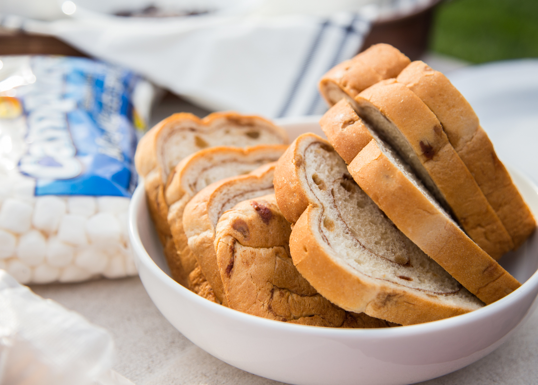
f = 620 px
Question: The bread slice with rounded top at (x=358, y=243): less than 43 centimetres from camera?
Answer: Yes.

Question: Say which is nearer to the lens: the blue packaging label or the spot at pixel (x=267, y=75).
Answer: The blue packaging label.

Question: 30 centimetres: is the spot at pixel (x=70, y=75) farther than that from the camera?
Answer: Yes.

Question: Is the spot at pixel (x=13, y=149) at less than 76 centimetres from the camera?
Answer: Yes.

